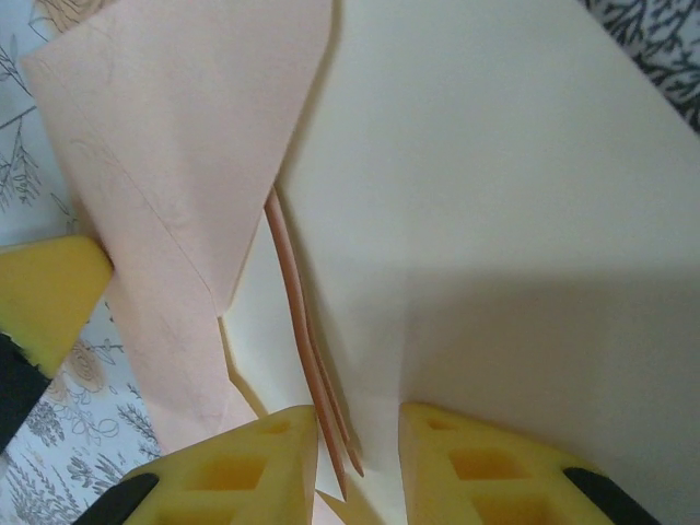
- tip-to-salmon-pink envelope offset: 4 centimetres to the left, 6 centimetres up, 3 centimetres forward
